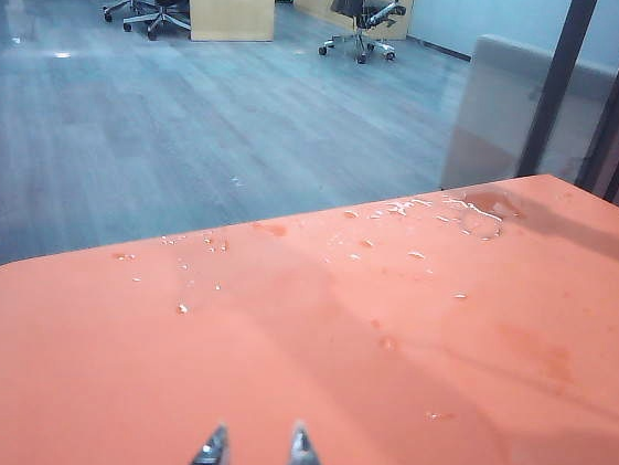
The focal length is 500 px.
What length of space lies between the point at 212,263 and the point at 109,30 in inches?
183.83

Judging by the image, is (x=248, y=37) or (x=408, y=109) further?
(x=248, y=37)

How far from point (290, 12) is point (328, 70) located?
2.42 metres

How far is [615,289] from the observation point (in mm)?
472

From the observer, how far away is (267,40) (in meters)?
4.59

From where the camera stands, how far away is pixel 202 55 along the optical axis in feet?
13.24

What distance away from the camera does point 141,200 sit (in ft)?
6.41

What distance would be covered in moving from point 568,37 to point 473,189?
0.927ft

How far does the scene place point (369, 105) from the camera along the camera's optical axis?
10.906ft

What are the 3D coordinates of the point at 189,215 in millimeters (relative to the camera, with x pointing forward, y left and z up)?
(1887, 453, 62)

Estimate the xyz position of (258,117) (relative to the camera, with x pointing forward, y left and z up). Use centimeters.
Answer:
(290.7, 29.3, 66.1)

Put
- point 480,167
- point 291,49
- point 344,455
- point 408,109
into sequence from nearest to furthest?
point 344,455, point 480,167, point 408,109, point 291,49

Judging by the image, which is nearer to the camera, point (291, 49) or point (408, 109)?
point (408, 109)

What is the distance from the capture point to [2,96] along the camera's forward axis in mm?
2790

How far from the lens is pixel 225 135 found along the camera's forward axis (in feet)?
8.64

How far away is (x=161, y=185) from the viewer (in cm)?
208.2

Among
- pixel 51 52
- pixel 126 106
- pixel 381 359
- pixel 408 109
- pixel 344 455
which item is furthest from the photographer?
pixel 51 52

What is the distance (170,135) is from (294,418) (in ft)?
7.98

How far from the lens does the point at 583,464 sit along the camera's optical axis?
30.1 cm

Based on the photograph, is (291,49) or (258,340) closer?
(258,340)

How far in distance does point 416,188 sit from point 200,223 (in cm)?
101.8

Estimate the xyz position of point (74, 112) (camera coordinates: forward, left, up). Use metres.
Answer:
(2.698, 1.250, 0.639)

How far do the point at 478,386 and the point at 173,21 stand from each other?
187.22 inches
